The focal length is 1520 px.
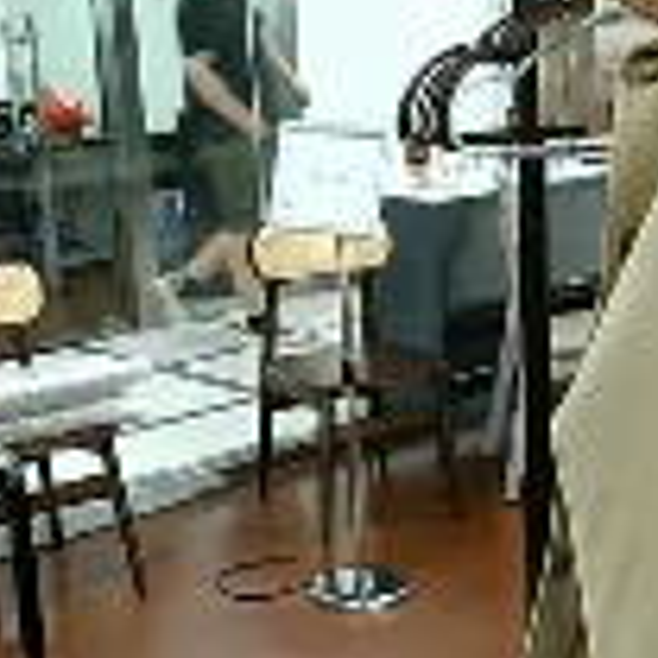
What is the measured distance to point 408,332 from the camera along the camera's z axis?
11.581 ft

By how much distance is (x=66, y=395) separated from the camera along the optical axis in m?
2.738

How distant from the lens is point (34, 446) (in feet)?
8.846

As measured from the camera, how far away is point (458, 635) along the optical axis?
8.959 feet

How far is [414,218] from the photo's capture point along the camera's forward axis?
11.383ft
